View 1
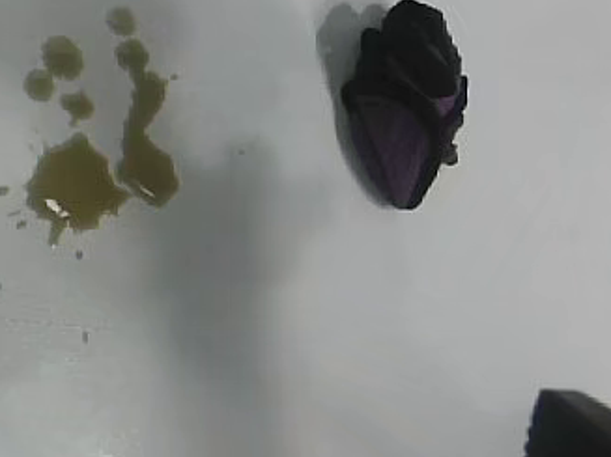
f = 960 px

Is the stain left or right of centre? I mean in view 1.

left

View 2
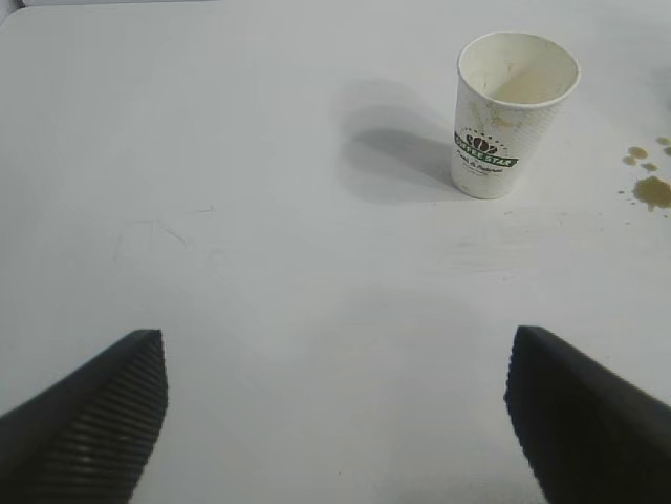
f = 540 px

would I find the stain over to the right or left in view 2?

right

